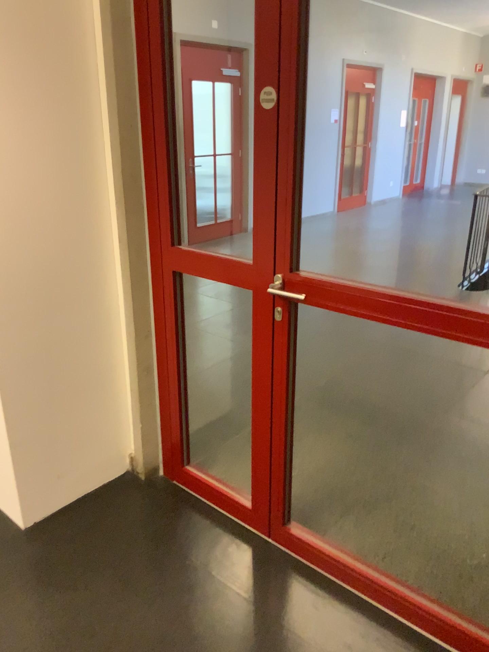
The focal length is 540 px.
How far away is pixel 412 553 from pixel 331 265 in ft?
9.69

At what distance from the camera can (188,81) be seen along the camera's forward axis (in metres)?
2.22

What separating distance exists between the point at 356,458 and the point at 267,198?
1513 mm

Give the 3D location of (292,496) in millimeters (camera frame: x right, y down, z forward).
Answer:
(216, 778, 2354)

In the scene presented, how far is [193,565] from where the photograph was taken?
1973mm

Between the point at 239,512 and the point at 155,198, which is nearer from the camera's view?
the point at 155,198

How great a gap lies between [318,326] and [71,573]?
281 cm

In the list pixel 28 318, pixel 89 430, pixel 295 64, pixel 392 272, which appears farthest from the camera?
pixel 392 272

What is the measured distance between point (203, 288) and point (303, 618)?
1.53 m

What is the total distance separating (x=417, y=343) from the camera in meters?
3.97

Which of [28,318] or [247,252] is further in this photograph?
[28,318]

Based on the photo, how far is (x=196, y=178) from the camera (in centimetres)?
247

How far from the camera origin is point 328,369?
3.60m

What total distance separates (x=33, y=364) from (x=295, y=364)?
2.02 meters

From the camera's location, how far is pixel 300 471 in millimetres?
2555

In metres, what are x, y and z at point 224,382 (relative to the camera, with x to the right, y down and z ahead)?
(-0.11, 0.37, 3.18)

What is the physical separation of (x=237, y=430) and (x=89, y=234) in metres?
1.32

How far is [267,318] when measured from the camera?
1.77 meters

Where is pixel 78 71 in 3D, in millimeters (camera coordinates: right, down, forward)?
(-580, -873, 1897)

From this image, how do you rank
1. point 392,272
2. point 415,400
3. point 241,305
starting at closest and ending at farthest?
1. point 241,305
2. point 415,400
3. point 392,272

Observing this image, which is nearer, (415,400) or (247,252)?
(247,252)

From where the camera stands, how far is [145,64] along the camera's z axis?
189 cm

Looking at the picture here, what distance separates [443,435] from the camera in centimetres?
283
